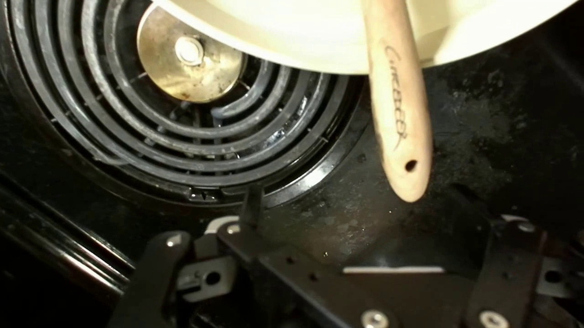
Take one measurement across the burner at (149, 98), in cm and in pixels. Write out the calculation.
Real span ≈ 20.7 cm
Opposite edges: (14, 50), (337, 165)
Span in the image = √((337 - 14)² + (165 - 50)²) = 343 px
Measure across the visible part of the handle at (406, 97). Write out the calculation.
Real span ≈ 2.0 cm
Opposite edges: (372, 103), (425, 95)
Span in the image = √((425 - 372)² + (103 - 95)²) = 54 px
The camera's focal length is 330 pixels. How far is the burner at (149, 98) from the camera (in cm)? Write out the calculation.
Distance from the camera = focal length × real span / span in the image = 330 × 20.7 / 343 = 19.9 cm
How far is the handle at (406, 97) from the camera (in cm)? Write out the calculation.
Distance from the camera = focal length × real span / span in the image = 330 × 2.0 / 54 = 12.2 cm
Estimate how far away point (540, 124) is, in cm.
23.6
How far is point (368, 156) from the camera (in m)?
0.240
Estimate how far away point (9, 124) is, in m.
0.216
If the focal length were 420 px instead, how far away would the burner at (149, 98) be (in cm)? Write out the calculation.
Distance from the camera = focal length × real span / span in the image = 420 × 20.7 / 343 = 25.3 cm
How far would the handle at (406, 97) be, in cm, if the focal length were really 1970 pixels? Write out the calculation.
Distance from the camera = focal length × real span / span in the image = 1970 × 2.0 / 54 = 73.0 cm
